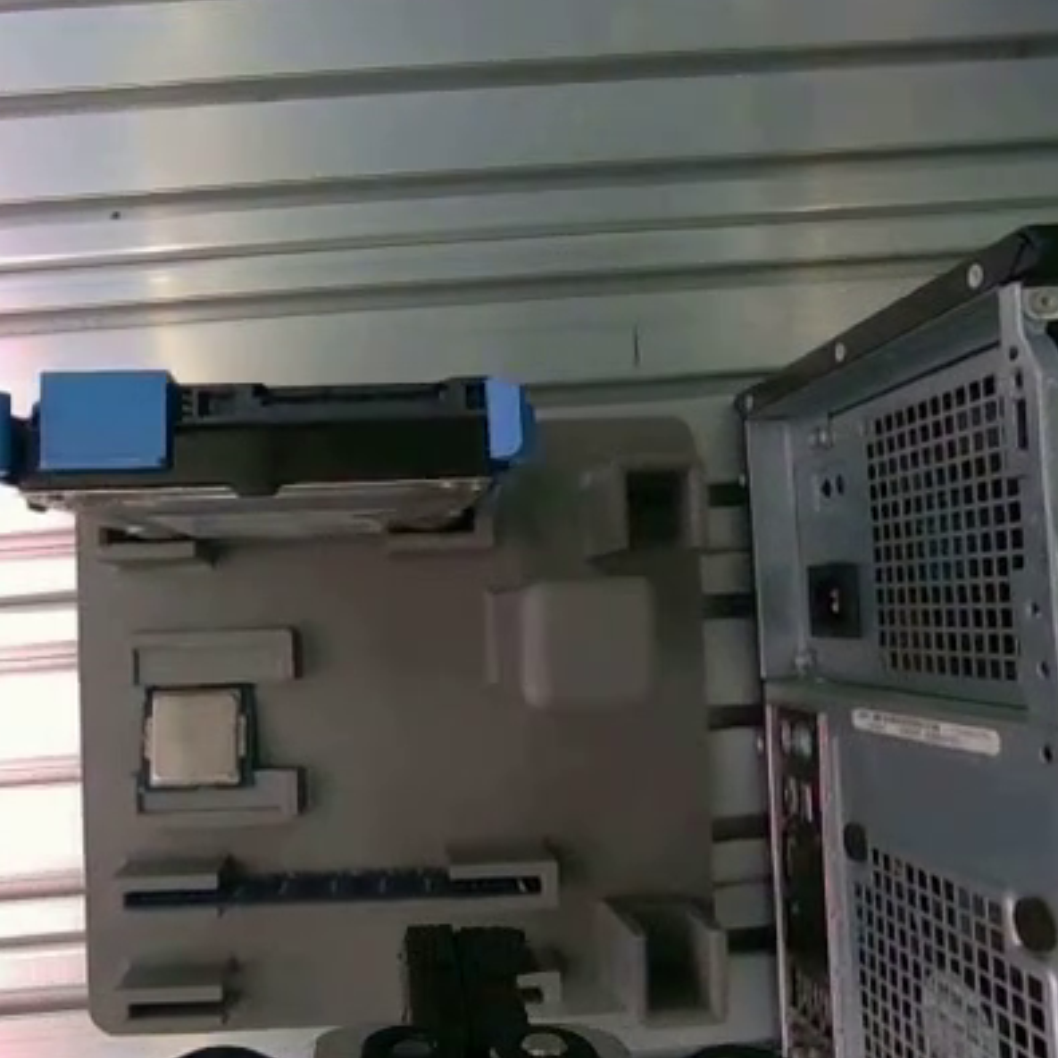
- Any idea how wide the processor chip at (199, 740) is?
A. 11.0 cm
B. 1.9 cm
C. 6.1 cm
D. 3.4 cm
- D
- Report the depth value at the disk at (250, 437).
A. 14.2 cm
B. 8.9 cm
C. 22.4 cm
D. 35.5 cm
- C
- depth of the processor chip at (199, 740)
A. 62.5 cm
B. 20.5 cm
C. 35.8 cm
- C
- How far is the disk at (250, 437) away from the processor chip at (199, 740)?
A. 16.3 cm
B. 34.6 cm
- A
